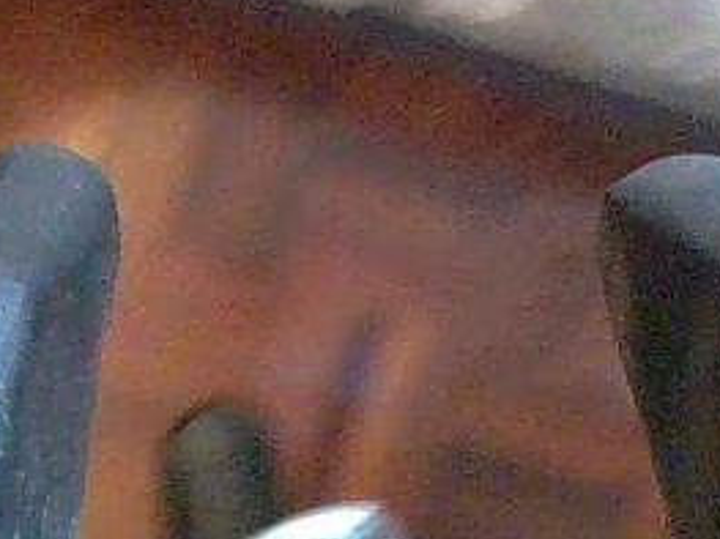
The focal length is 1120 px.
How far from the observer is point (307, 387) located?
67.0 centimetres

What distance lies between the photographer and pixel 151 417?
0.656m

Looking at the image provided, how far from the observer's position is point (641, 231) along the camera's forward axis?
0.318ft

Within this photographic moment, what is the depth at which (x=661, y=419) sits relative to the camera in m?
0.095

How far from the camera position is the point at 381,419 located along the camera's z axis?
0.679 metres

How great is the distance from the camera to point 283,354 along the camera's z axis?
0.667 metres

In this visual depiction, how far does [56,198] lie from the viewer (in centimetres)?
8.9

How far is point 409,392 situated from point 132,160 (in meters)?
0.218

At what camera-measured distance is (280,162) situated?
66.1cm

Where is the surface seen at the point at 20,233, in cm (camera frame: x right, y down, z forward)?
(-2.5, -0.3, 7.8)

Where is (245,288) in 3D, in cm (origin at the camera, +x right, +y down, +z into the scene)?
(-7.1, 1.0, 66.1)

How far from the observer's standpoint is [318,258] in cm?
66.8

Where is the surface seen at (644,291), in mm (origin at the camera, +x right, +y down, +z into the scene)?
(24, 2, 97)
